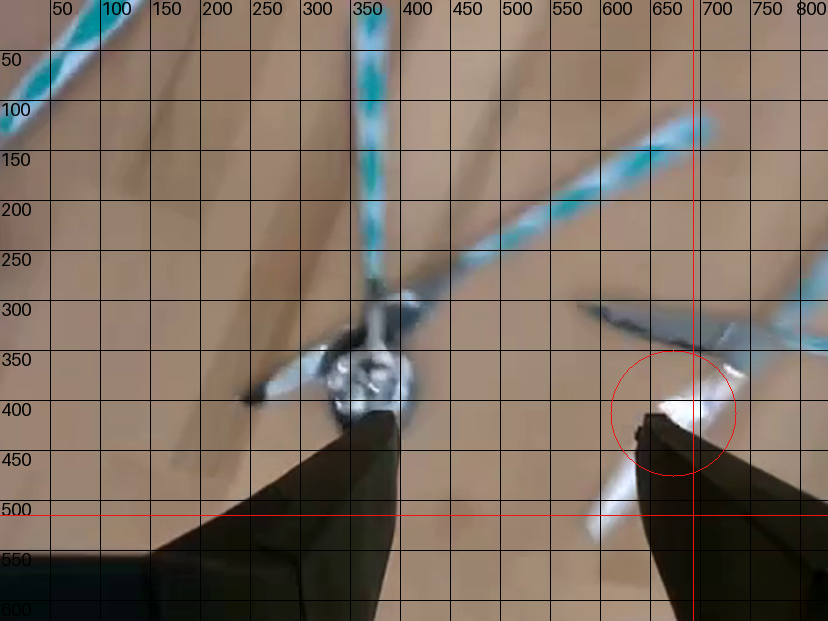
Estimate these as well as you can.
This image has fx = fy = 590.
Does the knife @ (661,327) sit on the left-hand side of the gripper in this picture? nope
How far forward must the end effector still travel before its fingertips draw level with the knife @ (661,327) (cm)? 17.0cm
